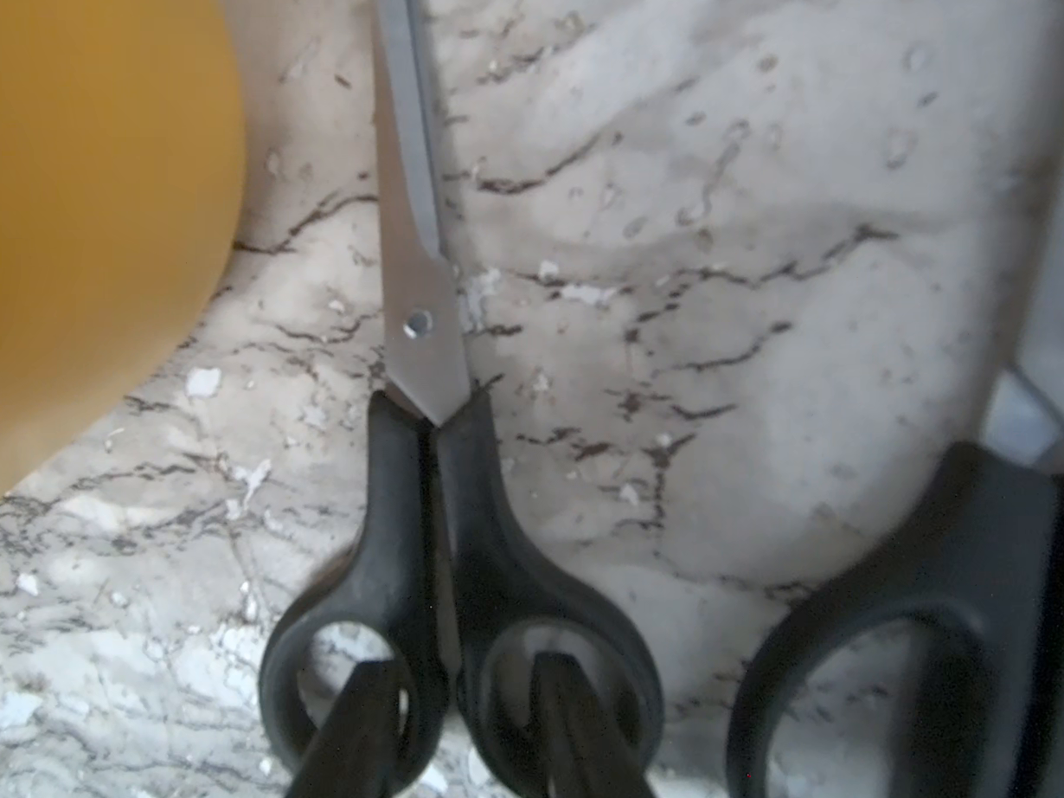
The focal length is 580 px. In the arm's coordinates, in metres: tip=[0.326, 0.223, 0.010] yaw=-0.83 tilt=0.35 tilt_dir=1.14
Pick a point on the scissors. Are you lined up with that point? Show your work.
Scissors: at (1035, 567)
Spot straight below the gripper: (452, 698)
Error right in the image ≈ 0.077 m
Error up in the image ≈ 0.030 m
Image right, in the arm's axes = (cos(yaw), sin(yaw)) = (cos(-0.83), sin(-0.83)) = (0.675, -0.738)
Image up, in the arm's axes = (-sin(yaw), cos(yaw)) = (0.738, 0.675)
Move = error right · image right + error up · image up = 0.077 · (0.675, -0.738) + 0.030 · (0.738, 0.675) = (0.074, -0.037) m
New position = tip + move = (0.326, 0.223) + (0.074, -0.037) = (0.400, 0.186) m
Distance to move = √(0.074² + (-0.037)²) = 0.083 m
Lined up (within 0.02 m)? 0.083 ≥ 0.02, so no
